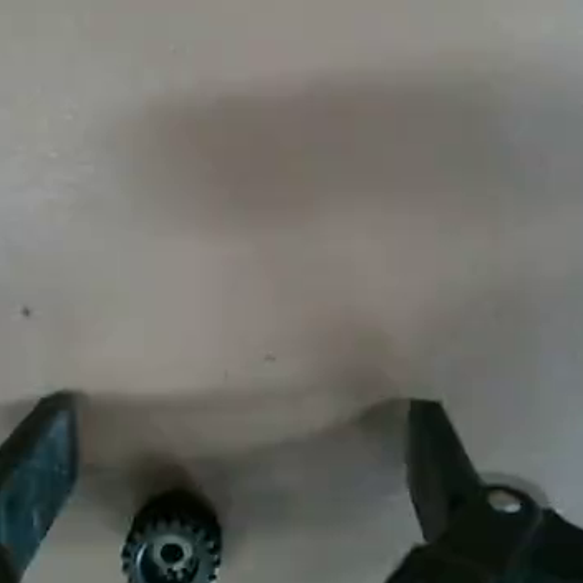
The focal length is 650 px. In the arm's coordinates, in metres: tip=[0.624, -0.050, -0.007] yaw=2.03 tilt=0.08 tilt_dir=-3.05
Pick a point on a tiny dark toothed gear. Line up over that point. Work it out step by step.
Tiny dark toothed gear: at (173, 547)
Going straight down, the gripper lands at: (247, 416)
Error right in the picture ≈ -0.016 m
Error up in the picture ≈ -0.026 m
Picture right, in the arm's axes = (cos(yaw), sin(yaw)) = (cos(2.03), sin(2.03)) = (-0.443, 0.896)
Picture up, in the arm's axes = (-sin(yaw), cos(yaw)) = (-0.896, -0.443)
Move = error right * picture right + error up * picture up = -0.016 * (-0.443, 0.896) + (-0.026) * (-0.896, -0.443) = (0.030, -0.003) m
New position = tip + move = (0.624, -0.050) + (0.030, -0.003) = (0.654, -0.053) m
Distance to move = sqrt(0.030^2 + (-0.003)^2) = 0.030 m
Lined up already (within 0.02 m)? 0.030 >= 0.02, so no
